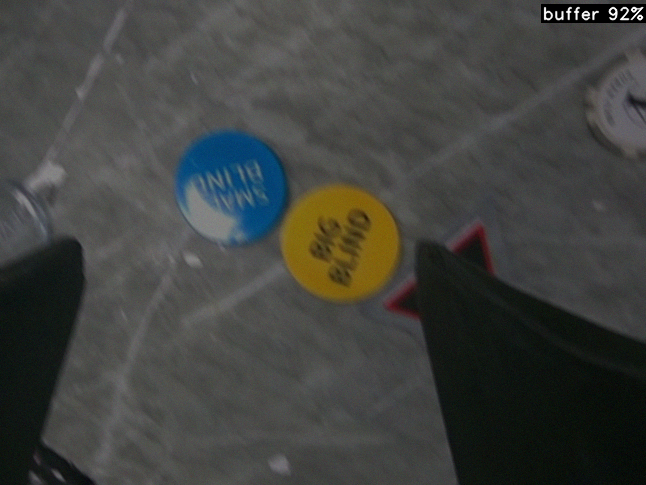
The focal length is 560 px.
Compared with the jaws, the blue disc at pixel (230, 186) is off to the left.
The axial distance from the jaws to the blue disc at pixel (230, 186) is 2.9 in.
